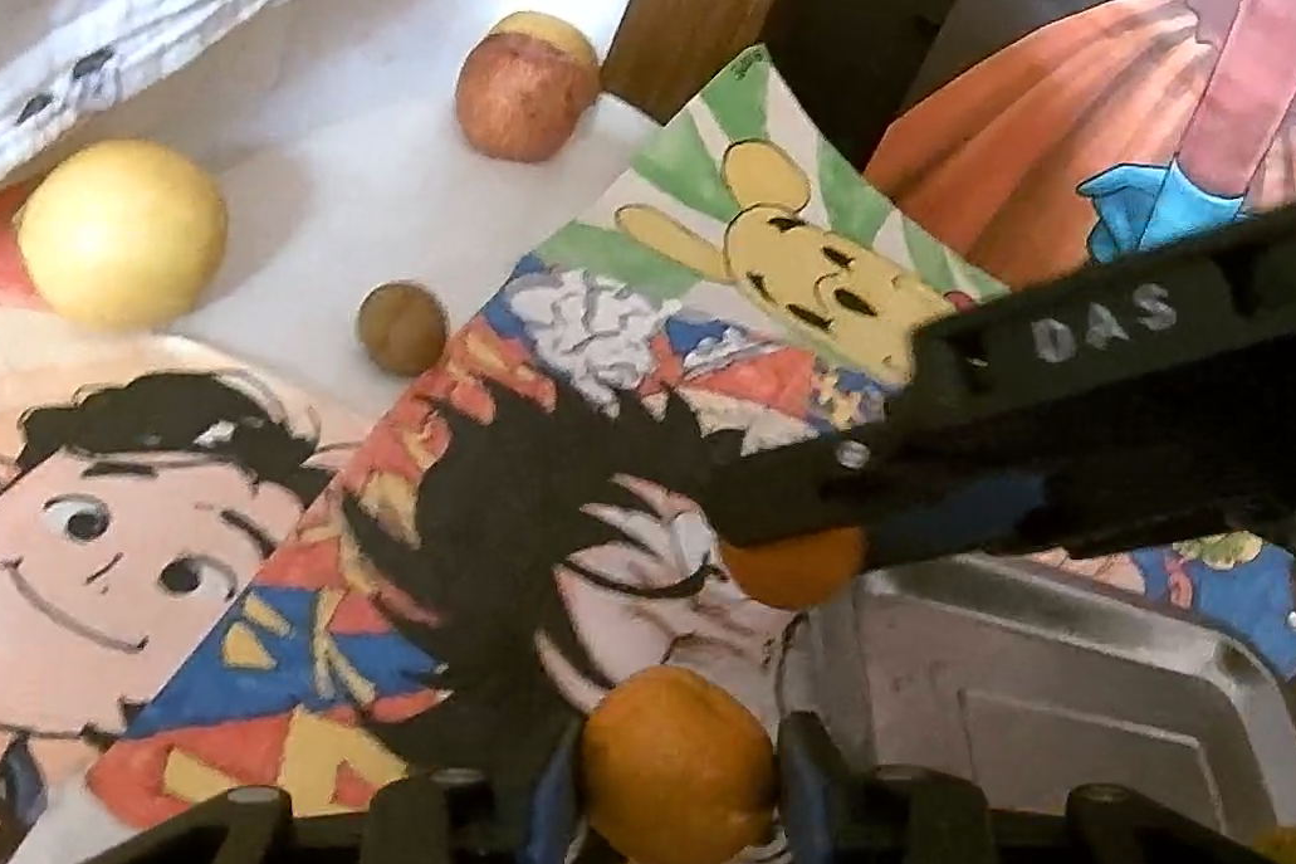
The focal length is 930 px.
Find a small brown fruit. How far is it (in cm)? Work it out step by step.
Location: (404, 327)
Edges: (365, 351), (441, 305)
Size in the image = √((441 - 365)² + (351 - 305)²) = 89 px
True size ≈ 2.6 cm
Distance = focal length · true size / size in the image = 930 · 2.6 / 89 = 27.2 cm
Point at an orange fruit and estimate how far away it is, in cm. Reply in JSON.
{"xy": [670, 750], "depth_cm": 13.0}
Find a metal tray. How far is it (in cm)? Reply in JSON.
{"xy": [1047, 682], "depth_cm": 27.3}
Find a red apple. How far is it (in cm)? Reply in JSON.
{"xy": [527, 96], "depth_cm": 39.0}
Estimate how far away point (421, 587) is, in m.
0.210
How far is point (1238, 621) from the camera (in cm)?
32.0
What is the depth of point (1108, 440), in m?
0.126
